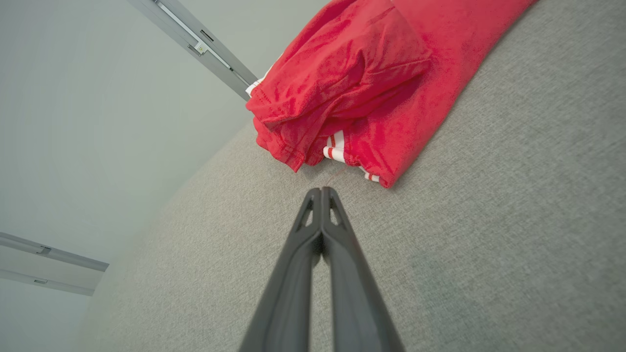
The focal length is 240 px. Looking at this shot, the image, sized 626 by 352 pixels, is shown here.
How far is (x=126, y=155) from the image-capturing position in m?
0.665

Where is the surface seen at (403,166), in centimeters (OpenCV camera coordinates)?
(5.9, -0.5, 15.8)

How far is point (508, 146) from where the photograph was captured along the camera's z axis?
13.7cm

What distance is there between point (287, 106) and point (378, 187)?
87mm

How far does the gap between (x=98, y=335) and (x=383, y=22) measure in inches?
21.43

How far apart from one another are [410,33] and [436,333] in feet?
0.592

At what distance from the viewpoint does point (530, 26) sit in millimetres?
165

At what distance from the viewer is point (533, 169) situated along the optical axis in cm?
12.4

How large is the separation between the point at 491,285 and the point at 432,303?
30mm

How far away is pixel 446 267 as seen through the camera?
0.424 ft

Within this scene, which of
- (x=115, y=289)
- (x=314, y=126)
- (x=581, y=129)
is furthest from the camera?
(x=115, y=289)

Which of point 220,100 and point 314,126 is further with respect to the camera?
point 220,100

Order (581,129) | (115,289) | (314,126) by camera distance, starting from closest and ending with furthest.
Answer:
(581,129)
(314,126)
(115,289)

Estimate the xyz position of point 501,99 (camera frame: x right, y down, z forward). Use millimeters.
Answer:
(120, -49, 152)

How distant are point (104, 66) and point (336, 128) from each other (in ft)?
2.113

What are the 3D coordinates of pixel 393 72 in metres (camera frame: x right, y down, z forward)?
(0.051, -0.065, 0.154)

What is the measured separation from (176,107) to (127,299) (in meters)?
0.476

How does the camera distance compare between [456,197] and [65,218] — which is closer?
[456,197]

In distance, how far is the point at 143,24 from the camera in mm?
521

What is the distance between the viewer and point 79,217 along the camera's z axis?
2.353 ft

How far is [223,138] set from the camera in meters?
0.727

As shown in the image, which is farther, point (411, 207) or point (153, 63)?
point (153, 63)

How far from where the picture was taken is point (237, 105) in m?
0.689
